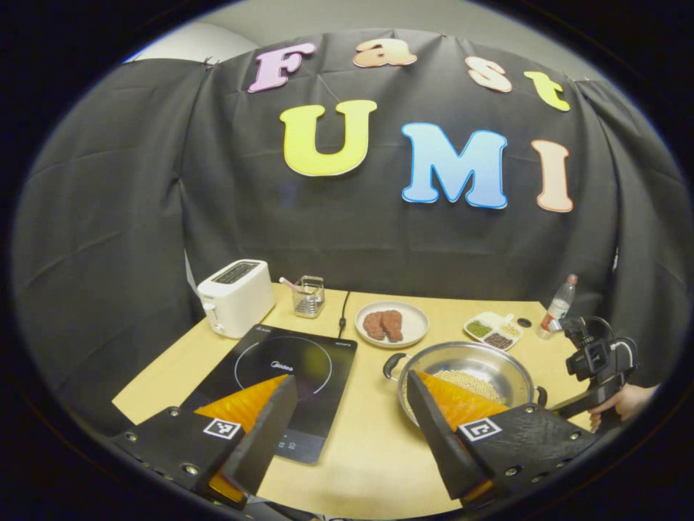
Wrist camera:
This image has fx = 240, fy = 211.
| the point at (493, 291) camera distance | 30.6 inches |
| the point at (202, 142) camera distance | 30.9 inches |
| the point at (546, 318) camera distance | 19.8 inches |
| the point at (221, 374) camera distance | 15.1 inches |
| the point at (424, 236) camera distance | 30.2 inches |
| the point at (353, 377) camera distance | 18.3 inches |
